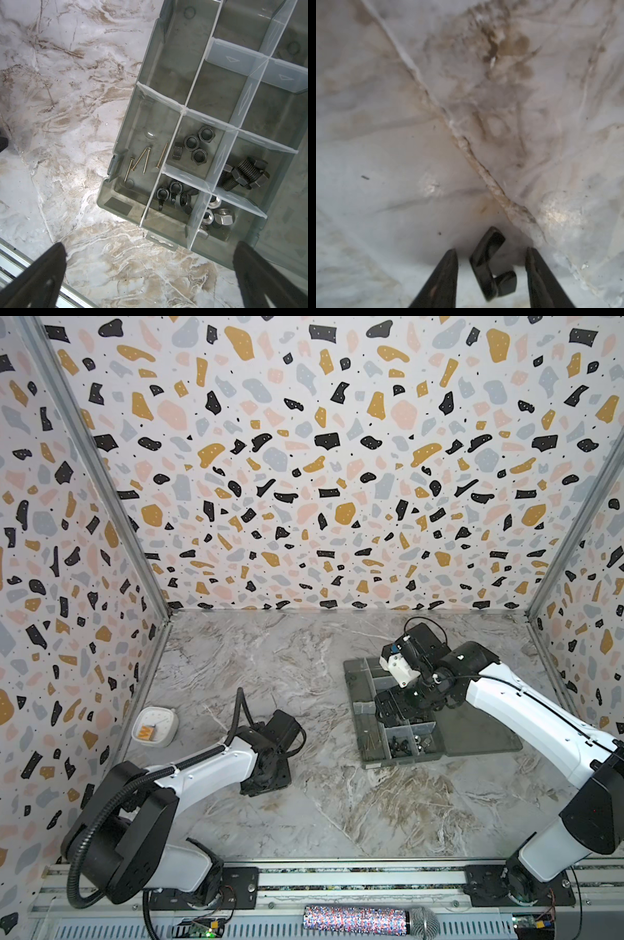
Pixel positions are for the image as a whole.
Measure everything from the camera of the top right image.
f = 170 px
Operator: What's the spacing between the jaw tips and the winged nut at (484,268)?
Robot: 0.006 meters
